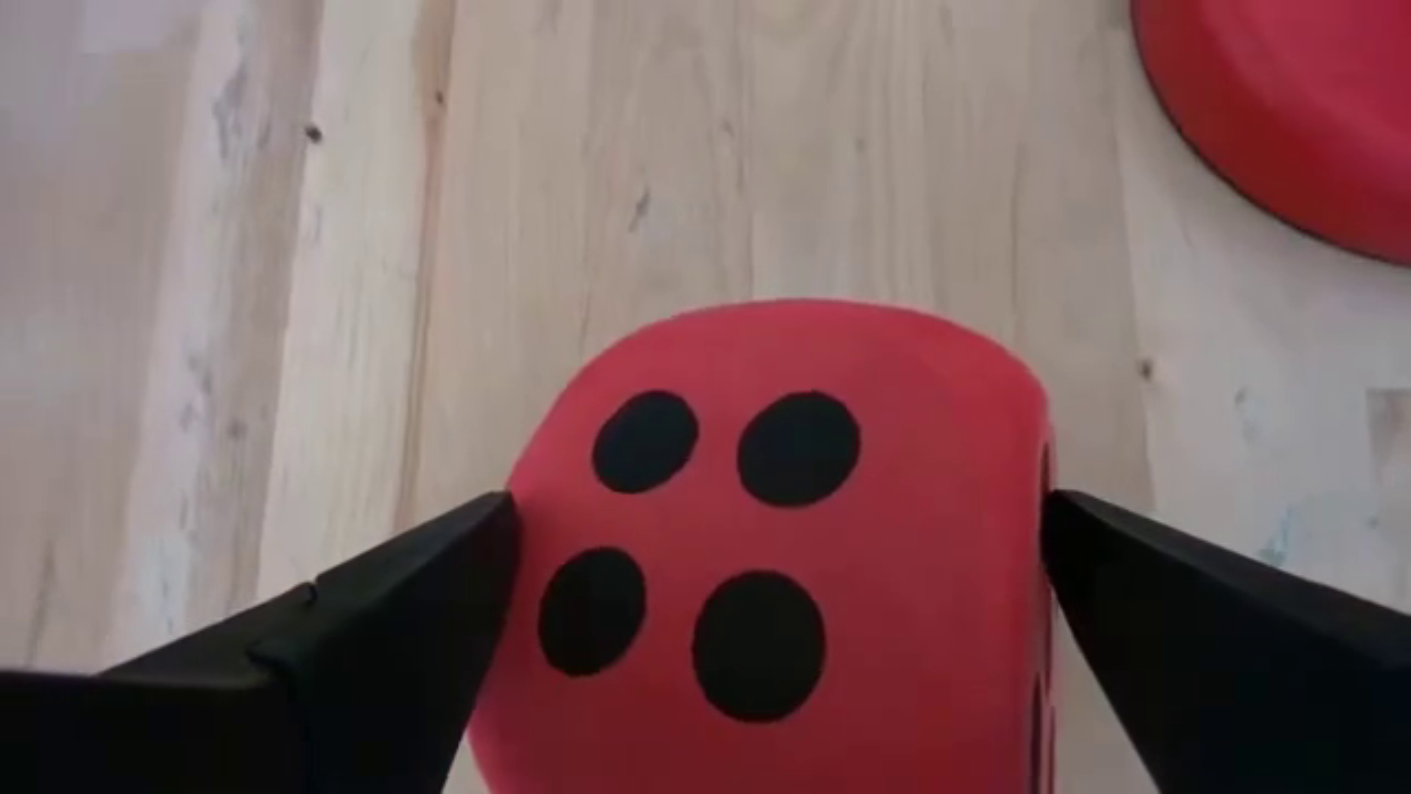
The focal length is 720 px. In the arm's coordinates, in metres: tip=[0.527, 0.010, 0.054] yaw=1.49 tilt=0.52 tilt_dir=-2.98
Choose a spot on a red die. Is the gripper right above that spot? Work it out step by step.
Red die: pixel (777, 631)
Going straight down, the gripper lands at: (786, 523)
Error right in the image ≈ 0.000 m
Error up in the image ≈ -0.013 m
Image right, in the arm's axes = (cos(yaw), sin(yaw)) = (cos(1.49), sin(1.49)) = (0.081, 0.997)
Image up, in the arm's axes = (-sin(yaw), cos(yaw)) = (-0.997, 0.081)
Move = error right × image right + error up × image up = 0.000 × (0.081, 0.997) + (-0.013) × (-0.997, 0.081) = (0.013, -0.001) m
Goal = tip + move = (0.527, 0.010) + (0.013, -0.001) = (0.540, 0.009) m
Length of the move = √(0.013² + (-0.001)²) = 0.013 m
Lined up (within 0.02 m)? 0.013 < 0.02, so yes
